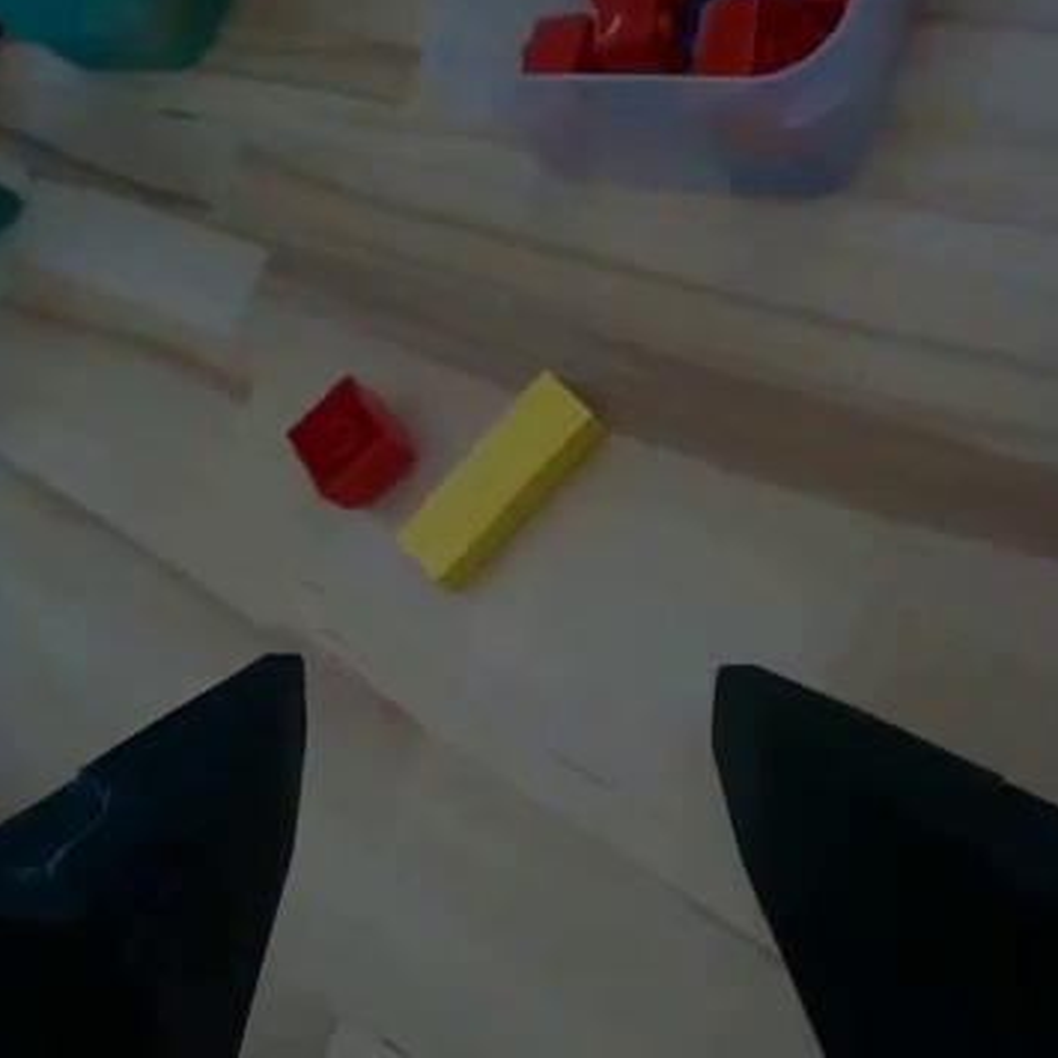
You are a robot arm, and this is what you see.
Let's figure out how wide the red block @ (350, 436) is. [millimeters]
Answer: around 39 mm
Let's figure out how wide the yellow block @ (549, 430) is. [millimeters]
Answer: around 28 mm
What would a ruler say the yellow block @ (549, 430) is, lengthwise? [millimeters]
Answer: around 71 mm
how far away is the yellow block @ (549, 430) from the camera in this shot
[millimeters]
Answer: around 300 mm
